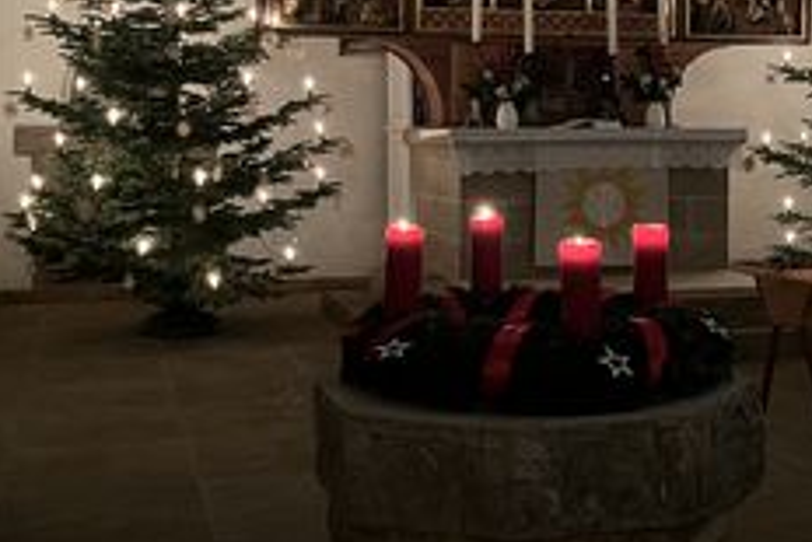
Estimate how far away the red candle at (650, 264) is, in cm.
374.6
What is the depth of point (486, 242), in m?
3.857
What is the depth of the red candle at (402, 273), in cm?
366.4
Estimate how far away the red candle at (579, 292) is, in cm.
335.9
